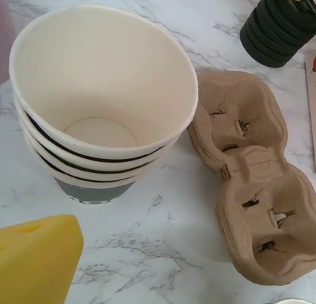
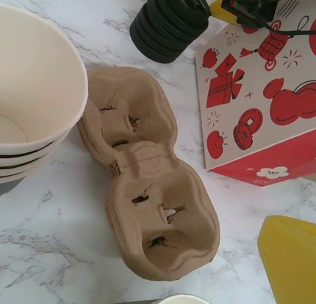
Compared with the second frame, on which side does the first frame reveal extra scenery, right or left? left
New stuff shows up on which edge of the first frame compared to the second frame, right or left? left
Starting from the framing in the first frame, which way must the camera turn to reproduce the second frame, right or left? right
